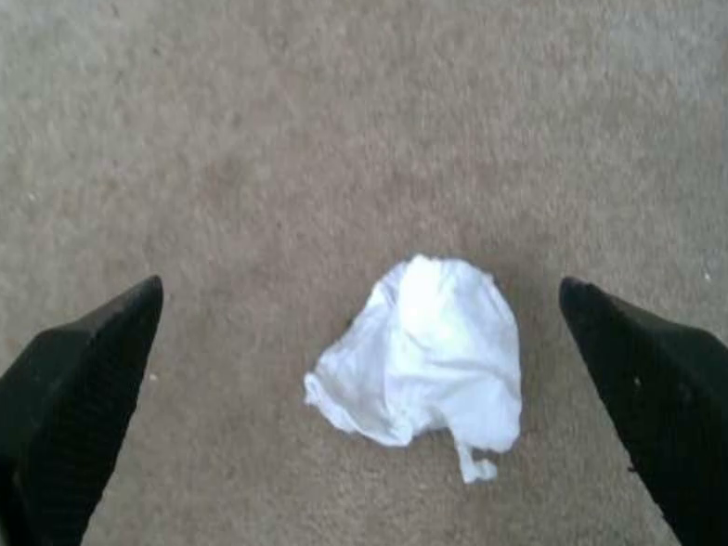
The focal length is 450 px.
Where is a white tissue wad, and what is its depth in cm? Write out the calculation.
Pixel: (422, 356)
Edges: (351, 323), (521, 395)
Size in pixels = √((521 - 351)² + (395 - 323)²) = 185 px
Real size ≈ 8.4 cm
Distance = focal length × real size / size in pixels = 450 × 8.4 / 185 = 20.4 cm
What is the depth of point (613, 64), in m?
0.269
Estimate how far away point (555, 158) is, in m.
0.257
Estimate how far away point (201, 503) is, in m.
0.227
